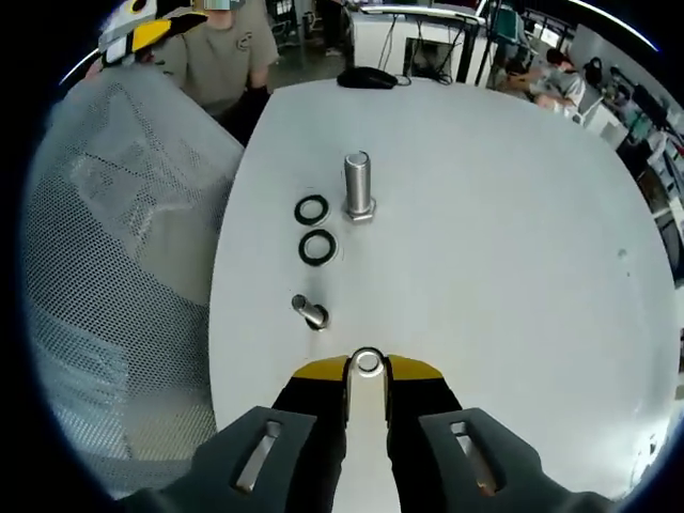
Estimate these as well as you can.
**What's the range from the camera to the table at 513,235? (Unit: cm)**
The depth is 20.1 cm.

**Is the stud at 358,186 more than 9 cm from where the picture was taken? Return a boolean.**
true

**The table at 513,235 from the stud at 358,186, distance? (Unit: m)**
0.173 m or so.

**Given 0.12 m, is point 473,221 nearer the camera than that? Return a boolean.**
false

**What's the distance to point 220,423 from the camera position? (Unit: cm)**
It's about 13.2 cm away.

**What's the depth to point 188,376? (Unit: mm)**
Roughly 160 mm.

